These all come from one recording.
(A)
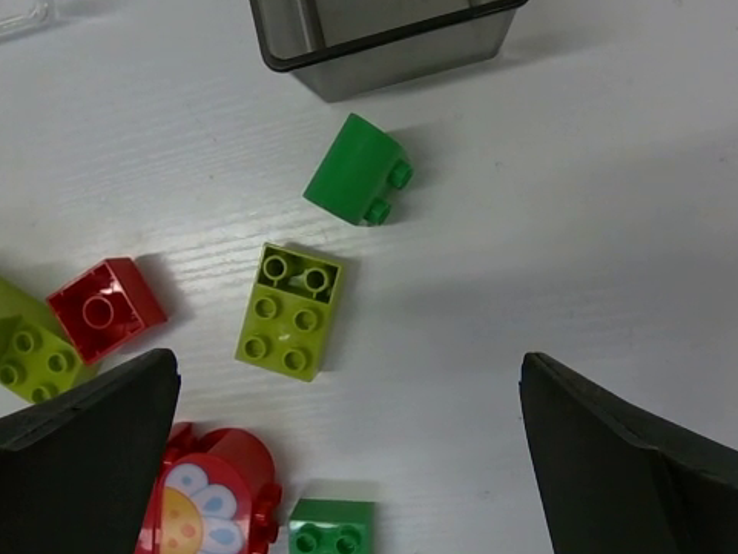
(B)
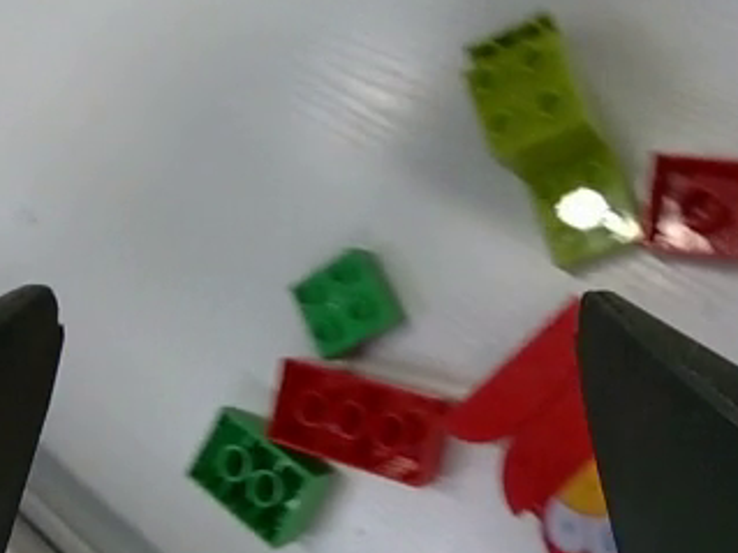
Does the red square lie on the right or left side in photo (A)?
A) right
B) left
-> B
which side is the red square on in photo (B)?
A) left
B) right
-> B
